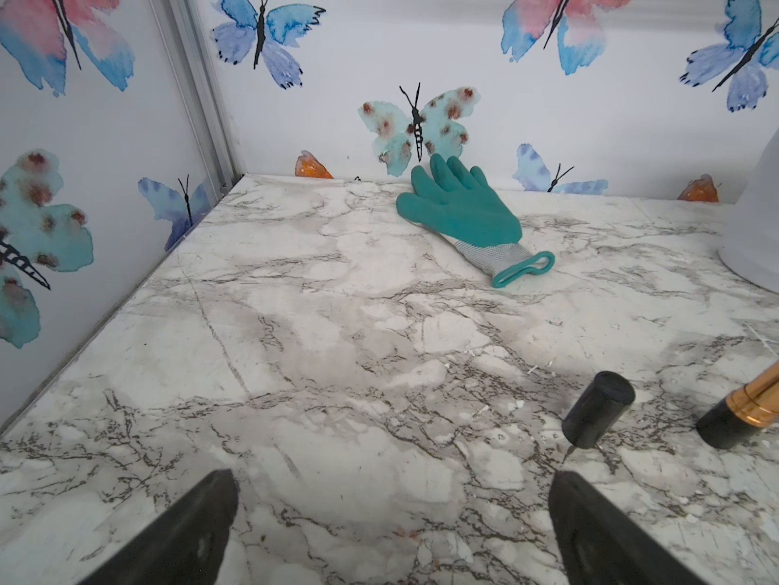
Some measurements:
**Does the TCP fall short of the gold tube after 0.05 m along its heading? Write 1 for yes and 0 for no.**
1

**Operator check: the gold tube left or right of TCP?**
Right for the gold tube.

